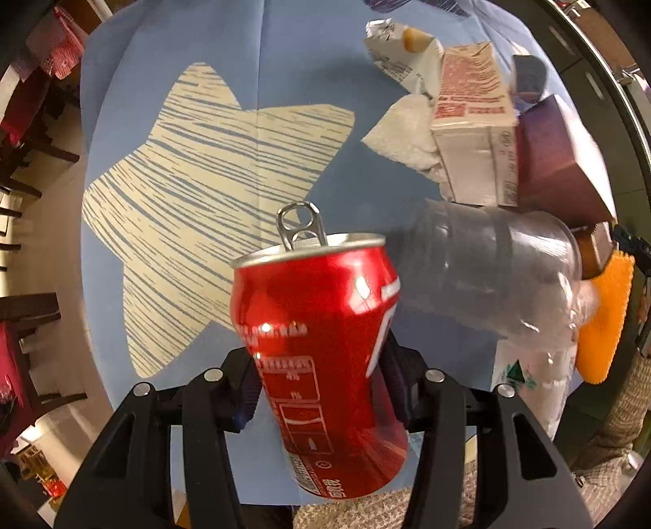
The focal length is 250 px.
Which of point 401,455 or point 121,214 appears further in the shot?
point 121,214

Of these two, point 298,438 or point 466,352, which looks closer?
point 298,438

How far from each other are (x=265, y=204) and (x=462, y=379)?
158mm

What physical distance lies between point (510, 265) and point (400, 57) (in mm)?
137

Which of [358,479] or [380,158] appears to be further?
[380,158]

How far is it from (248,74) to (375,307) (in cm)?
15.7

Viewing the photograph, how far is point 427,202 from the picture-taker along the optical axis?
0.416 feet

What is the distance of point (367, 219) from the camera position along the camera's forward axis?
12.6 cm

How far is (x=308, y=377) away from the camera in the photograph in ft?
0.247

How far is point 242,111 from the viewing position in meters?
0.120

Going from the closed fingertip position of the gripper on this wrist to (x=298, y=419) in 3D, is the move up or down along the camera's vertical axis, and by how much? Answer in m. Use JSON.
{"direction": "down", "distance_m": 0.021}

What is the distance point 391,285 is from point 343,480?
0.296ft

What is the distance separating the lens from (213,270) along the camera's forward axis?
0.392 feet

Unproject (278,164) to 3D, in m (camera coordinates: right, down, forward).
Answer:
(-0.024, -0.054, 0.122)

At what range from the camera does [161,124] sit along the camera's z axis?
0.116 meters

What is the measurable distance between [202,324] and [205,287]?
20mm

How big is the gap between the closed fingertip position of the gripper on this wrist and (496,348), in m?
0.119

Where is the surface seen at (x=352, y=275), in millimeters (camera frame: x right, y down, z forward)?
(9, 3, 75)

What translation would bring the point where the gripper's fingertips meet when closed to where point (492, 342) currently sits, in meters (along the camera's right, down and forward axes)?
(0.112, 0.015, 0.002)

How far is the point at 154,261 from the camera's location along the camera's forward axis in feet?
0.383

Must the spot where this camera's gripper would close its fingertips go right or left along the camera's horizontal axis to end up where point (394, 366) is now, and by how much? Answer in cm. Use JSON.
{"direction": "right", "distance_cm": 2.6}

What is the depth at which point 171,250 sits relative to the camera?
0.118 m

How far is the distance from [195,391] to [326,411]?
4.5 centimetres

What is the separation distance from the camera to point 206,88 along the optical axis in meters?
0.118

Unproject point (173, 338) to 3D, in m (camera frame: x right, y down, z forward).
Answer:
(-0.083, 0.040, 0.117)
